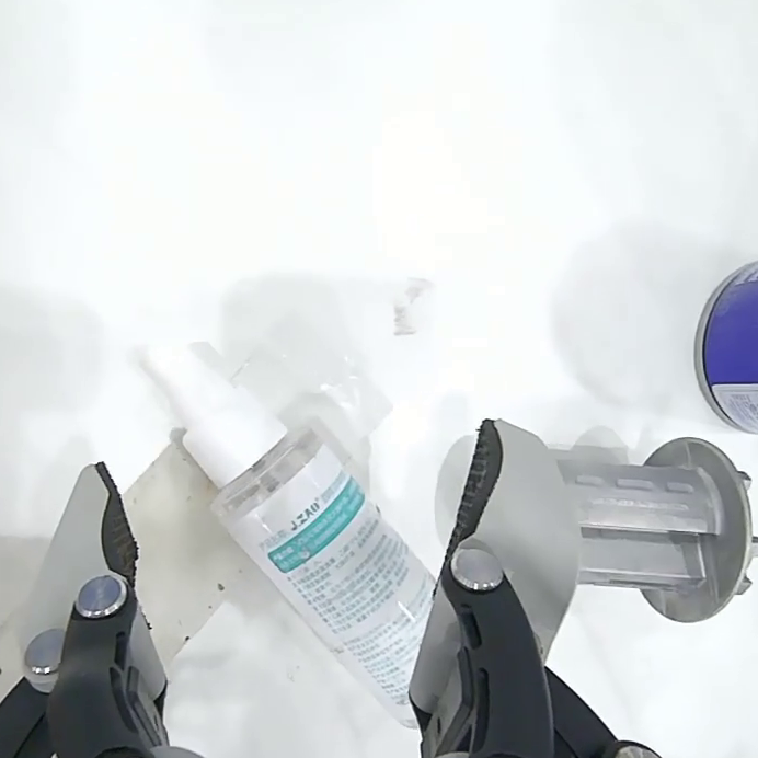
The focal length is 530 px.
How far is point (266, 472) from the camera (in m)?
0.148
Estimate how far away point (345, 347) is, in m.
0.176
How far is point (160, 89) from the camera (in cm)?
16.1
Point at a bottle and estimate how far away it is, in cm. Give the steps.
Pixel: (289, 503)
Opposite edges: (254, 561), (351, 477)
Size in pixels = sqrt((351 - 254)^2 + (561 - 477)^2) = 128 px
Actual size: about 3.7 cm
Depth = focal length * actual size / size in pixels = 530 * 3.7 / 128 = 15.3 cm
